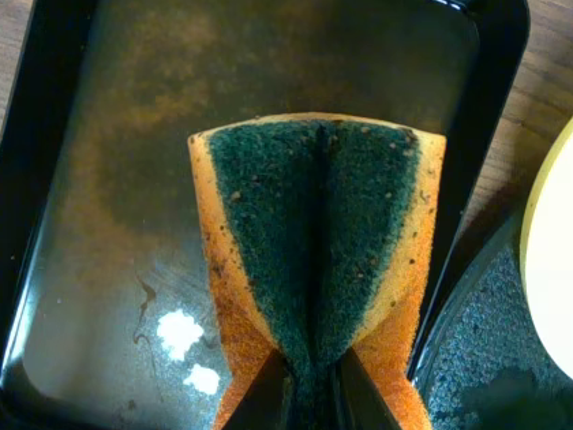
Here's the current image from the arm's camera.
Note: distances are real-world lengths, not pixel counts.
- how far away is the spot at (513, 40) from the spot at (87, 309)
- I get 230 mm.
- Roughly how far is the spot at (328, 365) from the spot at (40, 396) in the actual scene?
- 208 mm or so.
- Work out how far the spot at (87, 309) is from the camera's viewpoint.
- 223 mm, roughly.
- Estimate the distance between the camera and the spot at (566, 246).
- Somewhere near 189 mm.
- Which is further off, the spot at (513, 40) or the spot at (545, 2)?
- I think the spot at (545, 2).
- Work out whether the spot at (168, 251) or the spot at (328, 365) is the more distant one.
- The spot at (168, 251) is the farther one.
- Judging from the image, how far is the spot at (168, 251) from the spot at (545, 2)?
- Roughly 220 mm in a straight line.
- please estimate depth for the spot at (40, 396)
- Roughly 229 mm.
